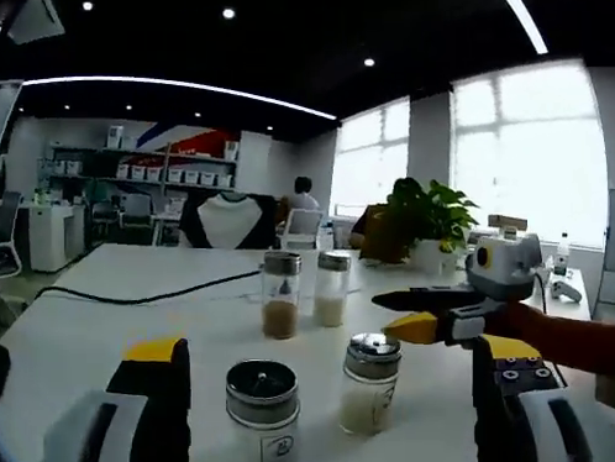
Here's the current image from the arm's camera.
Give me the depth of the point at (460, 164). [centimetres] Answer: 238.3 centimetres
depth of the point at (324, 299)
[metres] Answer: 0.414 metres
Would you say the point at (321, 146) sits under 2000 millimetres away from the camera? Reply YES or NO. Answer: NO
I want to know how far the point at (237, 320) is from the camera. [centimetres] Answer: 40.0 centimetres
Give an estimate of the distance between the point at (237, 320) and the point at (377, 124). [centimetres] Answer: 383.3 centimetres
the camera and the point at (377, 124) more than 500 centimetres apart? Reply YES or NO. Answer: NO
